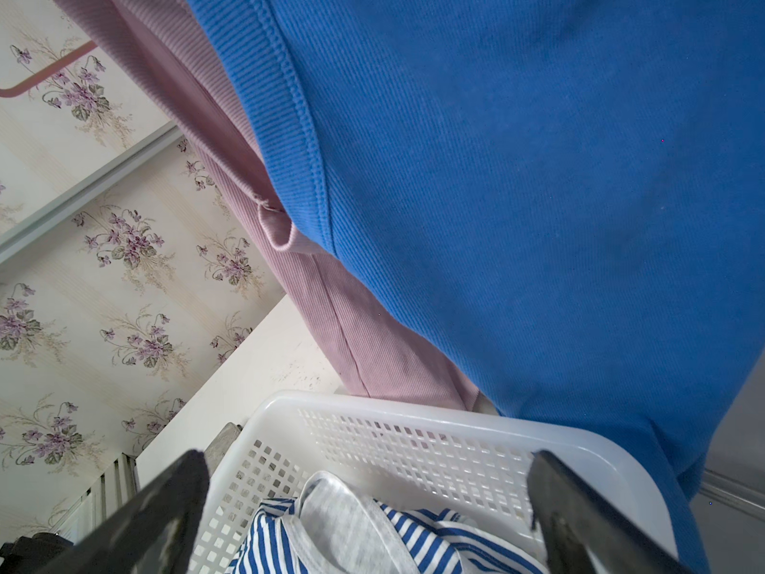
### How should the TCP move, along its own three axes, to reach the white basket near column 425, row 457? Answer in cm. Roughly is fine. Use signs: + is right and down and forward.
5, 16, 12

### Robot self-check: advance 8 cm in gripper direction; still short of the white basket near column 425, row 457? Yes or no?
yes

